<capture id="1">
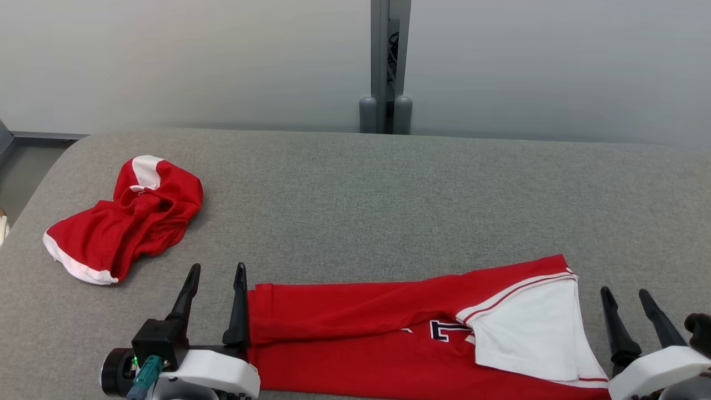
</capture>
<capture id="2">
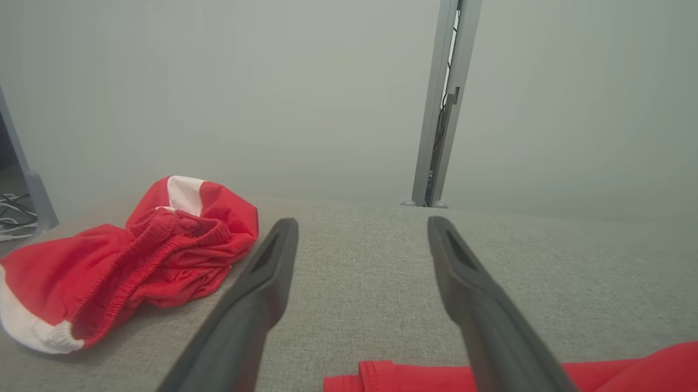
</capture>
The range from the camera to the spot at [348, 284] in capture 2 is 29 cm.
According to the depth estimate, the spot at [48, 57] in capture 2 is 68 cm from the camera.
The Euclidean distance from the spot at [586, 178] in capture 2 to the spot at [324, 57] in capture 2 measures 62 cm.
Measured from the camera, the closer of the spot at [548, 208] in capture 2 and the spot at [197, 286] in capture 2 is the spot at [197, 286] in capture 2.
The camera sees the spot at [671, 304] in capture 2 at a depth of 28 cm.
